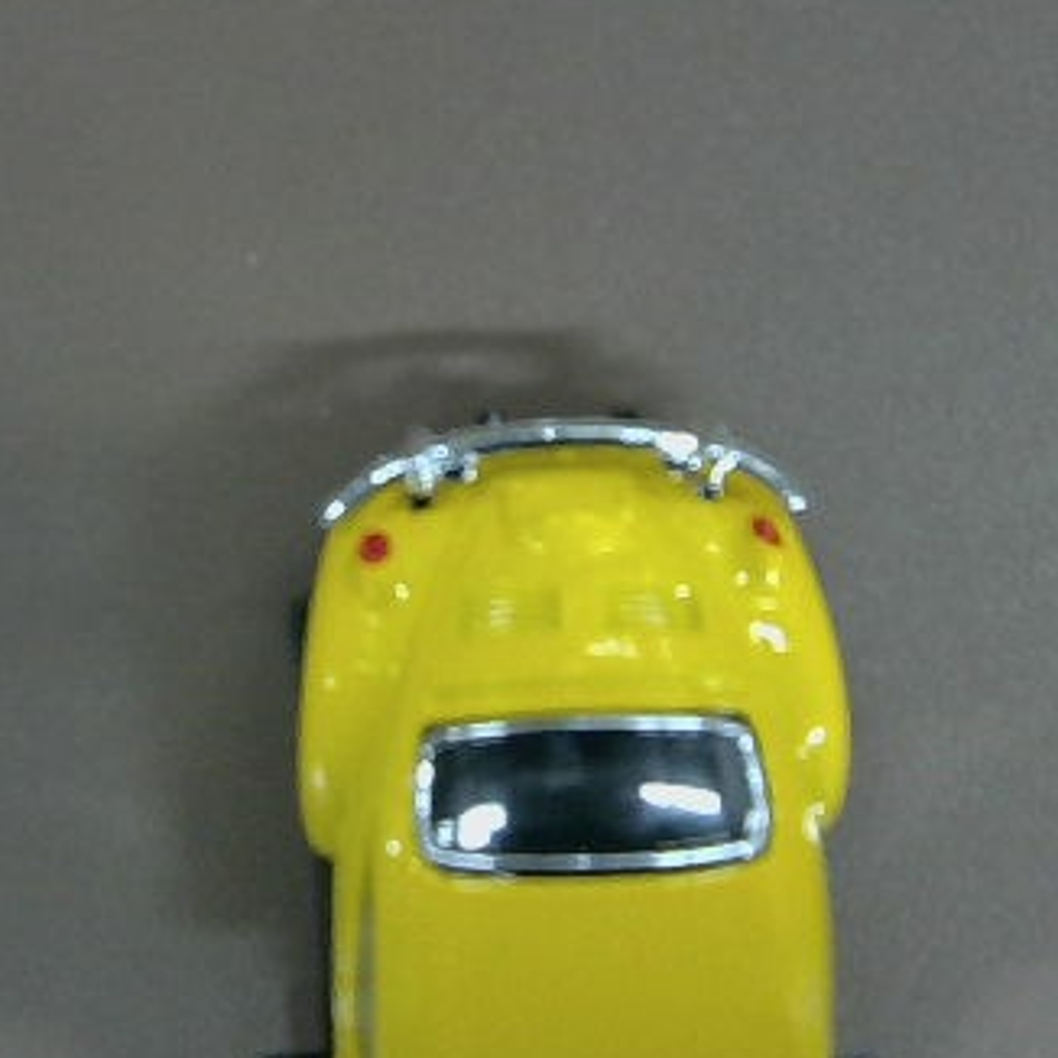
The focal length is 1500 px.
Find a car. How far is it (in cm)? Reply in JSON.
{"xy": [579, 702], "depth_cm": 11.5}
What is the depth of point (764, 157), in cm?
13.9
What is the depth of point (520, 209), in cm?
14.0
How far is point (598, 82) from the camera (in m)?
0.138
